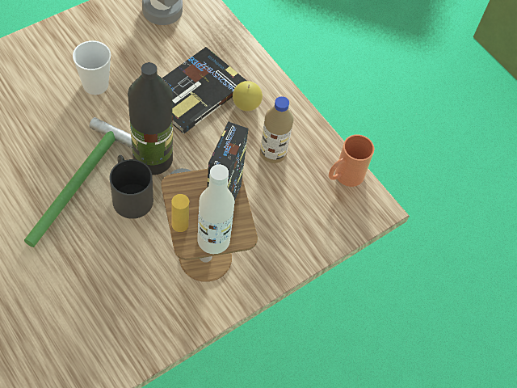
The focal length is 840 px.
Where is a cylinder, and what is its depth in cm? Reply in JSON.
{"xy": [180, 212], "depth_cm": 148.2}
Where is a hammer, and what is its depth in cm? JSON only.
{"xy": [79, 176], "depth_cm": 179.0}
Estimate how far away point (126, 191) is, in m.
1.806
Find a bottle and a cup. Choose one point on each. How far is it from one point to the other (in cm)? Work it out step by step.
Bottle: at (276, 131), depth ≈ 177.4 cm
Cup: at (93, 60), depth ≈ 192.2 cm
Gap in the image plane ≈ 45.1 cm
Depth gap = 192.2 - 177.4 = 14.8 cm
Distance = √(gap in the image plane² + depth gap²) = √(45.1² + 14.8²) = 47.5 cm
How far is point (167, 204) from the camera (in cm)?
157.1
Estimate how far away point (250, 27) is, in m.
3.064
